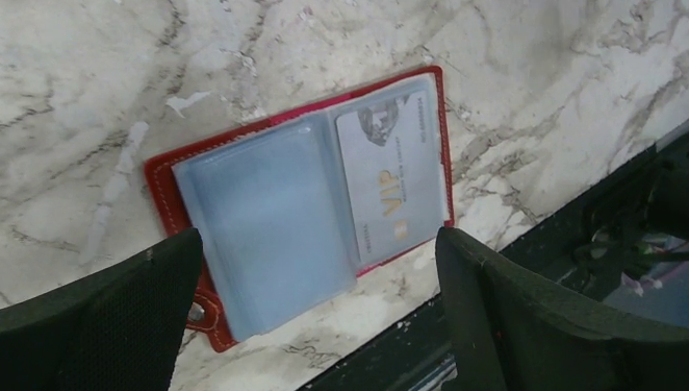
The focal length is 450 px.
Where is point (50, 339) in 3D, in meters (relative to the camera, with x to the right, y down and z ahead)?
(-0.046, 0.022, 0.070)

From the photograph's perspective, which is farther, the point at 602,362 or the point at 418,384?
the point at 418,384

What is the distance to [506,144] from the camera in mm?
298

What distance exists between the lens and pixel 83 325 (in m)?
0.079

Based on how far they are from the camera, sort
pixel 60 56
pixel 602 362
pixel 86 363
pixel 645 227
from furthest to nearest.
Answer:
pixel 645 227 > pixel 60 56 > pixel 86 363 > pixel 602 362

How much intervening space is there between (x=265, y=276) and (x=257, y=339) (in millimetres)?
47

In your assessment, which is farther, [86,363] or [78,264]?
[78,264]

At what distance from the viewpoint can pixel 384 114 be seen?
227mm

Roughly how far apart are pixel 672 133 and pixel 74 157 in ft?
1.573

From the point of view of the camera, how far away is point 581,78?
319 mm

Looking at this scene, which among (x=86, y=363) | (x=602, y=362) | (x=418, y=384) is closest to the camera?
(x=602, y=362)

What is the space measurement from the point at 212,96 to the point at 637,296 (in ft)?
1.567

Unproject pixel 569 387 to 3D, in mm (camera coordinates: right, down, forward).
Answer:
(33, 28, 67)

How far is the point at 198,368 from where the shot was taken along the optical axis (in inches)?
8.91

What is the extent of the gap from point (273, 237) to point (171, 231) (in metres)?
0.044

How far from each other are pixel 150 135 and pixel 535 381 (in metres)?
0.162

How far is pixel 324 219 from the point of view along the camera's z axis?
22.2cm

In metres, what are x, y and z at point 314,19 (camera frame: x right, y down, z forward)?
(-0.014, -0.080, 0.203)

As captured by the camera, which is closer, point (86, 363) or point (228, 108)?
point (86, 363)

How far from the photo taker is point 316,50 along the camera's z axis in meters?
0.208

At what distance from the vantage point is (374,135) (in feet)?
0.747

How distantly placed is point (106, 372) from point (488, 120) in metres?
0.251

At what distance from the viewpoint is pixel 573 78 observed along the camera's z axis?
31.6 cm
